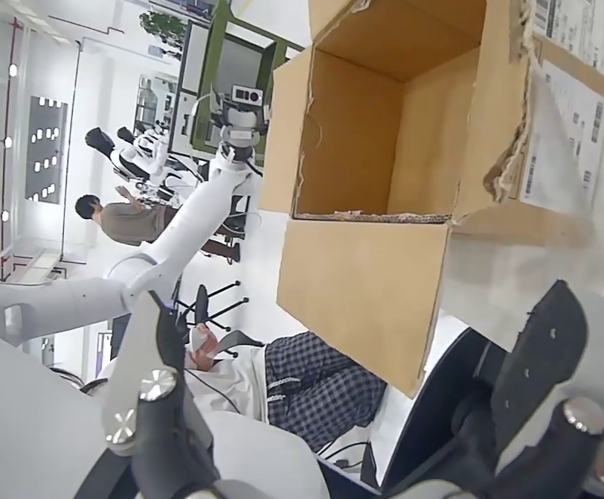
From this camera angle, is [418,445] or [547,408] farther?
[418,445]

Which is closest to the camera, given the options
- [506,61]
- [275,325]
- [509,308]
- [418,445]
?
[506,61]

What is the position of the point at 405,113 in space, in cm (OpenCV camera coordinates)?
(14.7, -20.2, 51.5)

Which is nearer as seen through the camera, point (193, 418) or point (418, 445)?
point (193, 418)

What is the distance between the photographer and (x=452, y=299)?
1.353 ft

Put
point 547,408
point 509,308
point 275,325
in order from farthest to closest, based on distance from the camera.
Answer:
1. point 275,325
2. point 509,308
3. point 547,408

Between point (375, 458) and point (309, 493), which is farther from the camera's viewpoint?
point (375, 458)

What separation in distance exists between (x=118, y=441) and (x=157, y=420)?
1.0 cm

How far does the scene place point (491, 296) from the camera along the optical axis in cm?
36.0

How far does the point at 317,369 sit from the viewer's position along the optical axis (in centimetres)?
98.8

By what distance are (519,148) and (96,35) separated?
7.315 meters

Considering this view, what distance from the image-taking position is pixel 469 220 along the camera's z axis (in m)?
0.226

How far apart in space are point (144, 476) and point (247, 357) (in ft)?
3.627

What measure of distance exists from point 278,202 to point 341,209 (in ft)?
0.307

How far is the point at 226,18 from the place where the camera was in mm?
1712

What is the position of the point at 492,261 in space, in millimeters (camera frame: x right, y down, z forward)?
(204, 11, 364)

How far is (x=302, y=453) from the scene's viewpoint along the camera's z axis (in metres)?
0.491

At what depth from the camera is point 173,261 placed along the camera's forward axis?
0.764 metres

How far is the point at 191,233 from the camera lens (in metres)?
0.776

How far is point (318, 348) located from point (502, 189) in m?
0.859

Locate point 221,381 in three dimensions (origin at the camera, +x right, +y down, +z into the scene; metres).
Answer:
(-0.248, 0.390, 1.066)

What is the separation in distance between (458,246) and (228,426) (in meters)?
0.384

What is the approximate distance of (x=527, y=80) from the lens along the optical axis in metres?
0.190
